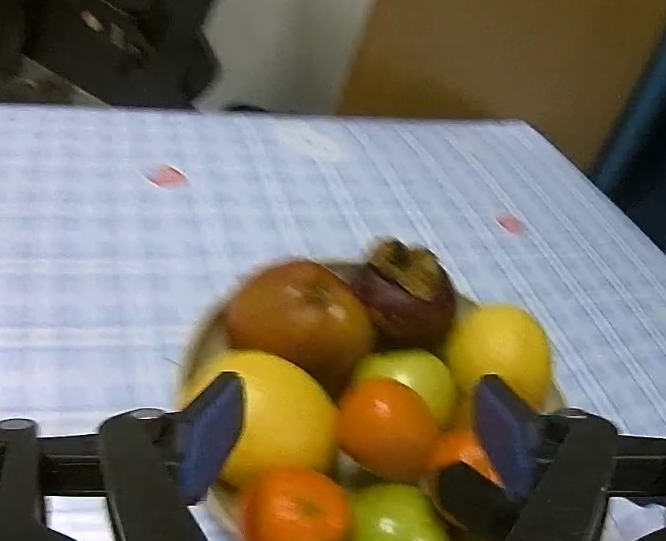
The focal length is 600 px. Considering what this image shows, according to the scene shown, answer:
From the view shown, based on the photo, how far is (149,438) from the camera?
0.305 ft

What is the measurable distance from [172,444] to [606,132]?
26.54 inches

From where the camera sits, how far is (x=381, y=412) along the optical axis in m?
0.213

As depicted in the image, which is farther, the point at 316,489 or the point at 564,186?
the point at 564,186

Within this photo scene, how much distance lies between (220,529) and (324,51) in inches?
45.81

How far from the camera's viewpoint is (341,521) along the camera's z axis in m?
0.181

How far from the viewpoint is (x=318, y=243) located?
379 millimetres

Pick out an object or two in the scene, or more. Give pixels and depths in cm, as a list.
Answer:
- fruit (367,390): 21.9 cm

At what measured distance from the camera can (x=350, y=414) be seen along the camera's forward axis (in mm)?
217

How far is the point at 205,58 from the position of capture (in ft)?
3.332

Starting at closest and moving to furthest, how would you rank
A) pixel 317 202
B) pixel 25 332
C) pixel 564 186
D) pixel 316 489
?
pixel 316 489 < pixel 25 332 < pixel 317 202 < pixel 564 186

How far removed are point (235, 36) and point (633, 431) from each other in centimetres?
114.8

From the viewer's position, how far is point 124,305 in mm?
296

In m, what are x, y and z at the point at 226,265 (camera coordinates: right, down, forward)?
(-0.061, -0.003, 0.340)

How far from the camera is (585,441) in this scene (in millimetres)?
90

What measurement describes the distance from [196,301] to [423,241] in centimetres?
16.9

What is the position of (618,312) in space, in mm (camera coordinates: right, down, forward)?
(212, 33, 413)

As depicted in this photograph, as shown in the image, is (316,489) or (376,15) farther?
(376,15)
